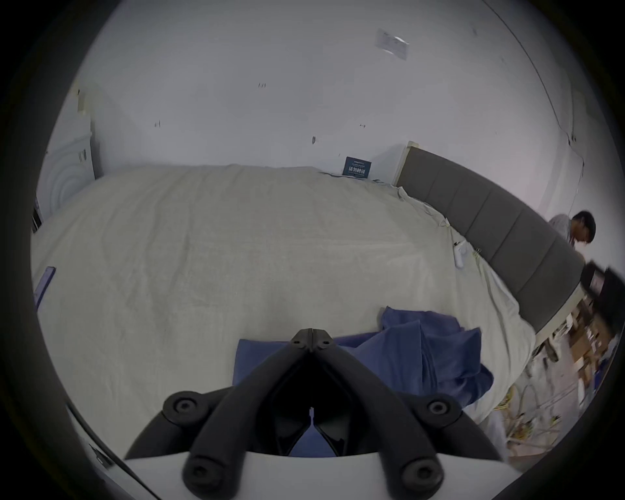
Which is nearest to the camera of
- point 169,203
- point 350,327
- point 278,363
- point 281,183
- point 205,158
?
point 278,363

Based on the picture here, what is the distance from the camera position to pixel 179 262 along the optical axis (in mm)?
295

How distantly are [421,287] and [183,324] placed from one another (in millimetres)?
465

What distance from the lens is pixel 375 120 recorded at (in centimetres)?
89.9

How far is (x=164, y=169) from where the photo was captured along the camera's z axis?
2.370ft

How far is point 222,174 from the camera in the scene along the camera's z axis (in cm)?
71.7

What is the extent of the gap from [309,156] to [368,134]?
0.392 m

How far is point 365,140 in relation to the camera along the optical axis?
97.9 centimetres

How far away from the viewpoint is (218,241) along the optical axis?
0.367 meters

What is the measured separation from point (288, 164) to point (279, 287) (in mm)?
916

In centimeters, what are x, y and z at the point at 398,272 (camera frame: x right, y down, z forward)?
(19.9, 5.0, 39.8)

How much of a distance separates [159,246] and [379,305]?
0.466 m

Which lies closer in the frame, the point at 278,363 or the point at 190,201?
the point at 278,363

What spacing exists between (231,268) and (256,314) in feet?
0.351

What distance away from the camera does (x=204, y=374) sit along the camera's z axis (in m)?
0.173

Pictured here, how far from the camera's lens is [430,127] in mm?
927

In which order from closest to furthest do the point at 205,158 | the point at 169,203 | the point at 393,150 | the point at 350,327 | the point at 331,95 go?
the point at 350,327
the point at 169,203
the point at 331,95
the point at 205,158
the point at 393,150

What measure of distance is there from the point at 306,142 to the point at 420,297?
0.984m

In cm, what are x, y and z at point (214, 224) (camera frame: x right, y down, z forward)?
(-24.3, -6.5, 40.8)

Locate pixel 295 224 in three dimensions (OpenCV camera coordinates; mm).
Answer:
(-46, -68, 472)

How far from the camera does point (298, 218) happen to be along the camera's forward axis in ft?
1.635

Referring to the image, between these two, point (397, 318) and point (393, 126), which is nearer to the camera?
point (397, 318)

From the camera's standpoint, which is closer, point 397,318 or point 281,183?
point 397,318
